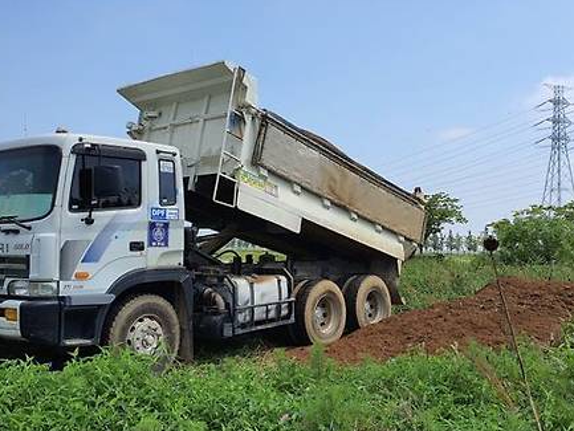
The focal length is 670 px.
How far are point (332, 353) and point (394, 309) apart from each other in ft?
12.0

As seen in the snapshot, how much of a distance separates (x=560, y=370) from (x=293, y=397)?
1.70 m

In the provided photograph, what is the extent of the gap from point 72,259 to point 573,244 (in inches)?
653

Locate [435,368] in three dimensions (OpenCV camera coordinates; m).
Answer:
(1.03, 1.05, 4.60)

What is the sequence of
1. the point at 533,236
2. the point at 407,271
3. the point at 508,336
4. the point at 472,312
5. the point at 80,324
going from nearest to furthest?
1. the point at 80,324
2. the point at 508,336
3. the point at 472,312
4. the point at 407,271
5. the point at 533,236

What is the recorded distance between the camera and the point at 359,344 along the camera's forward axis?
28.4 ft

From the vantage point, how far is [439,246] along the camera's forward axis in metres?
30.2

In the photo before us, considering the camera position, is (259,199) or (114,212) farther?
(259,199)

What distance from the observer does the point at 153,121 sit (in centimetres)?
867

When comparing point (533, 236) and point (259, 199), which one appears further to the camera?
point (533, 236)

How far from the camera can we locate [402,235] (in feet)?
33.6

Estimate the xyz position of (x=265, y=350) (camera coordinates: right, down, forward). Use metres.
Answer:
(-0.28, 1.79, 8.82)

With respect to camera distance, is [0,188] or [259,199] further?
[259,199]

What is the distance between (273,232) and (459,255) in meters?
15.2

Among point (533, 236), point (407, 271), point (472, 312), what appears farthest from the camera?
point (533, 236)

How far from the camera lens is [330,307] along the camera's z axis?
9.57 metres

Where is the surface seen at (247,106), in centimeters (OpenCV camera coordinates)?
(-46, -127, 783)

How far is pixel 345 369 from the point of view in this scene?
4.89 meters

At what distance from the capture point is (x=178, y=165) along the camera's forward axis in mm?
7249

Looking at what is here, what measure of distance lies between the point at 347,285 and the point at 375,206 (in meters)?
1.26

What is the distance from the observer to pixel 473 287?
14151 millimetres

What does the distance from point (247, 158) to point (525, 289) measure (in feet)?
16.3

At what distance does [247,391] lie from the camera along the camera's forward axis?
404 centimetres
